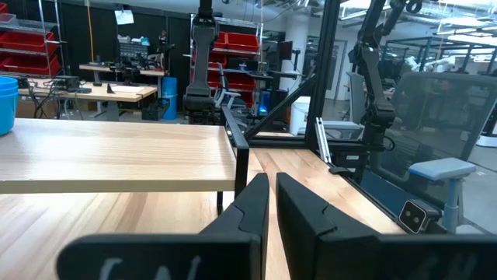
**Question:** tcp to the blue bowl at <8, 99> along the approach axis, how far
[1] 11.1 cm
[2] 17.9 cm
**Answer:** [2] 17.9 cm

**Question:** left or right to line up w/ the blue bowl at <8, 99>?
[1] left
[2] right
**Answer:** [1] left

